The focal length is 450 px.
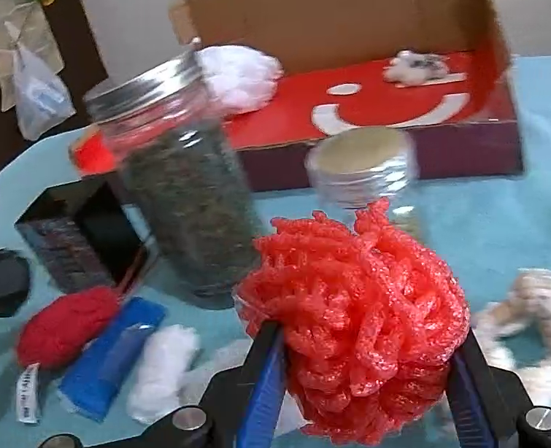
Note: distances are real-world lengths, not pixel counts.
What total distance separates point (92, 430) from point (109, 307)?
7.4 centimetres

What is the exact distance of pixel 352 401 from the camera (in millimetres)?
103

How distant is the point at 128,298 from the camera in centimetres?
27.4

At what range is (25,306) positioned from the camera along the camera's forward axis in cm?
31.3

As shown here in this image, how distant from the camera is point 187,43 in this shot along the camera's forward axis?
52.6 centimetres

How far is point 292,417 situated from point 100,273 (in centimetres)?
17.2

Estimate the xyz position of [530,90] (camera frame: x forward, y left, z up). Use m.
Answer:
(0.334, -0.217, 0.119)

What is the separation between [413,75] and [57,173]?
45.8 centimetres

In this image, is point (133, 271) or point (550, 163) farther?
point (133, 271)

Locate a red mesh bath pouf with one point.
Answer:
(359,322)

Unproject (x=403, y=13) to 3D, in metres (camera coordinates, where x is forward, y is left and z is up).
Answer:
(0.436, -0.131, 0.229)

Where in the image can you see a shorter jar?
[366,168]

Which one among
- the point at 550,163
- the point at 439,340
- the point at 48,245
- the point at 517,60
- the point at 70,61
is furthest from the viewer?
the point at 70,61

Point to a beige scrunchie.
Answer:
(541, 336)

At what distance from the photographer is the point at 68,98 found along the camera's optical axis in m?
1.397

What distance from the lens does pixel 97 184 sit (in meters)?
0.269

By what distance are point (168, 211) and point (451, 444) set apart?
15.5 cm

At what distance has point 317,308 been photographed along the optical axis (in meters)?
0.099

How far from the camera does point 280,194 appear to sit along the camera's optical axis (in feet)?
1.036

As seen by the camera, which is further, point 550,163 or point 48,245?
point 48,245
